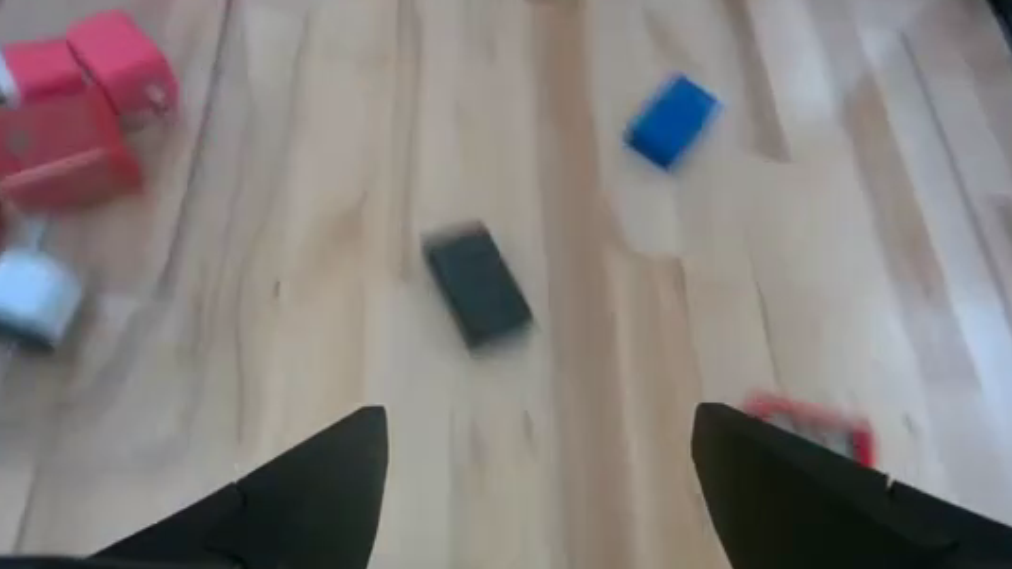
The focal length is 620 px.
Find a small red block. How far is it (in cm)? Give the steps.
Pixel: (122, 57)
Edges: (101, 85), (156, 45)
Size in pixels = sqrt((156 - 101)^2 + (85 - 45)^2) = 68 px
Real size ≈ 3.3 cm
Depth = focal length * real size / size in pixels = 620 * 3.3 / 68 = 30.1 cm
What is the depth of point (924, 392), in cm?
34.8
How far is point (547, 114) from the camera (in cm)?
38.1
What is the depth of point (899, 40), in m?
0.476
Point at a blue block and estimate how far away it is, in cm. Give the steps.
Pixel: (668, 127)
Edges: (652, 103), (694, 140)
Size in pixels = sqrt((694 - 652)^2 + (140 - 103)^2) = 56 px
Real size ≈ 3.5 cm
Depth = focal length * real size / size in pixels = 620 * 3.5 / 56 = 38.8 cm
